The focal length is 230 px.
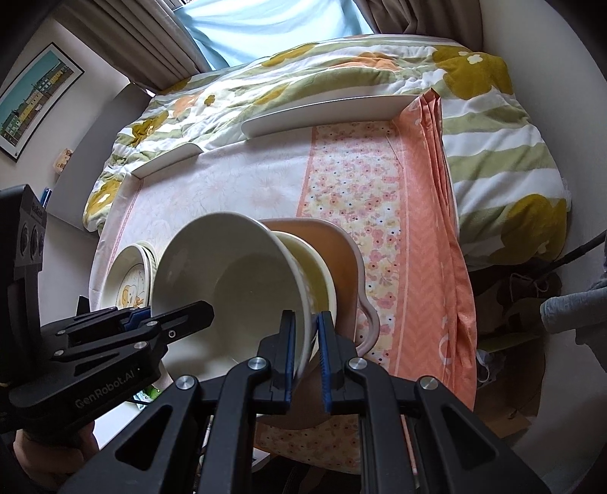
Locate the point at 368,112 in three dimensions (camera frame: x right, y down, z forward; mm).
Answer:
(81, -185, 244)

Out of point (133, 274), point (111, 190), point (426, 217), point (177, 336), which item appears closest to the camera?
point (177, 336)

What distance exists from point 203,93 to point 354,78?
81.2 centimetres

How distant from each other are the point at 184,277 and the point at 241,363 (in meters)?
0.095

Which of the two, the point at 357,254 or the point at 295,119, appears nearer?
the point at 357,254

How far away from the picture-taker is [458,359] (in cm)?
13.0

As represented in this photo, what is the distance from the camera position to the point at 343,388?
69 millimetres

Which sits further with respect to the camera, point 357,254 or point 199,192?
point 199,192

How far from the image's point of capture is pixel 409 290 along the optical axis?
0.593 ft

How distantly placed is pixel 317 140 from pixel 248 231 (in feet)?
0.682

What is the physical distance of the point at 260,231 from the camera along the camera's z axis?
0.122 m

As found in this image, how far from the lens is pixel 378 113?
24.0cm

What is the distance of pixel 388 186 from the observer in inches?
8.65

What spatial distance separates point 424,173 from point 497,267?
0.489 meters

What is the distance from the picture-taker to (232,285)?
159 mm

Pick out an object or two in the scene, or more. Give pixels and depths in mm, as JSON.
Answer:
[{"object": "yellow bowl", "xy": [319, 277], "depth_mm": 139}]

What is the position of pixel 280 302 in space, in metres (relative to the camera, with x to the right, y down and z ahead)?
(-0.015, 0.027, 0.147)

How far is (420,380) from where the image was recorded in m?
0.065
